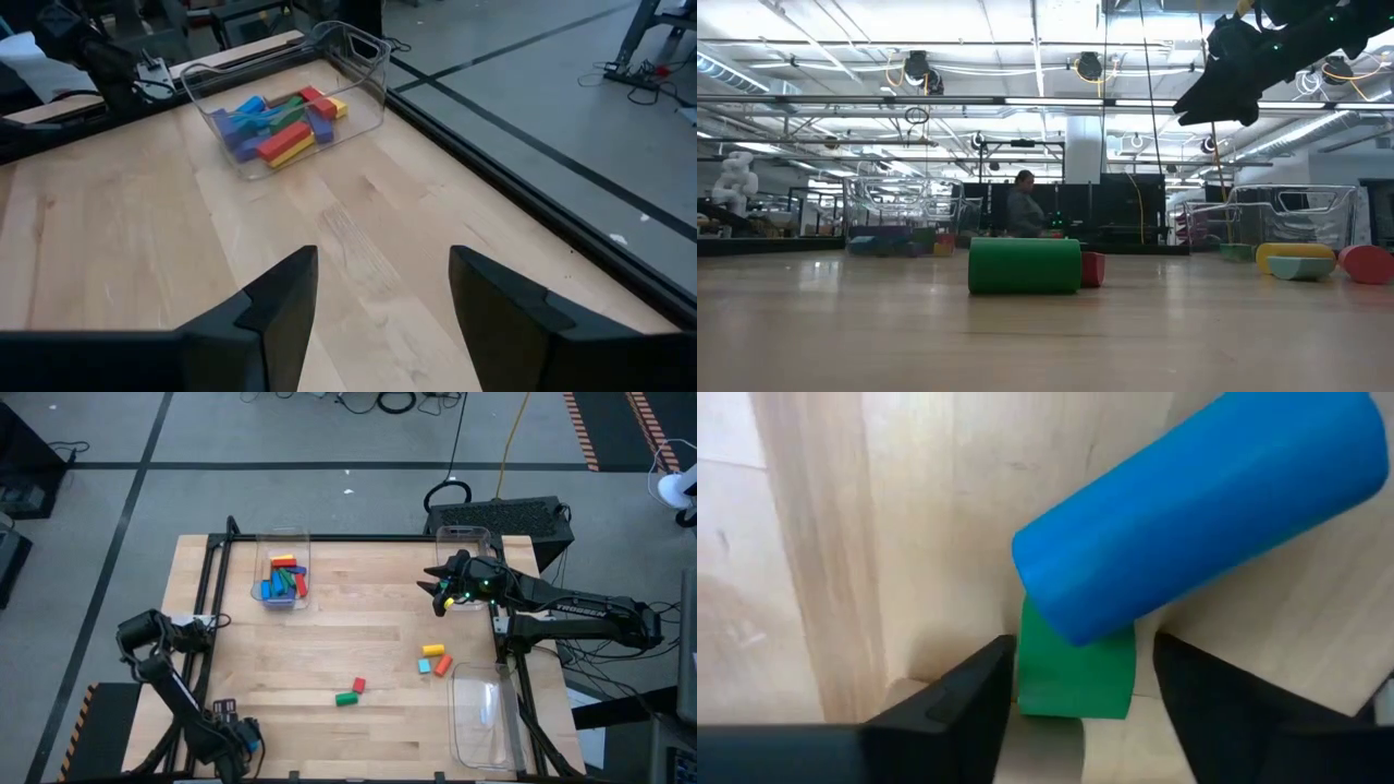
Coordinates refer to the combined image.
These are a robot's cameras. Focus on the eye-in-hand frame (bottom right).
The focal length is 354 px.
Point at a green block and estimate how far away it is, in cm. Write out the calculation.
Pixel: (1072, 681)
Edge pixels: (1018, 653), (1135, 663)
Apparent size = sqrt((1135 - 1018)^2 + (663 - 653)^2) = 117 px
Real size: about 2.7 cm
Depth = focal length * real size / apparent size = 354 * 2.7 / 117 = 8.2 cm
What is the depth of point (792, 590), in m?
0.103
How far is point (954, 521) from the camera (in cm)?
8.8
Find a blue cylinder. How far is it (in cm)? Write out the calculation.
Pixel: (1198, 512)
Edge pixels: (1167, 433), (1236, 565)
Apparent size = sqrt((1236 - 1167)^2 + (565 - 433)^2) = 149 px
Real size: about 2.6 cm
Depth = focal length * real size / apparent size = 354 * 2.6 / 149 = 6.2 cm
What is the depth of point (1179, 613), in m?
0.098
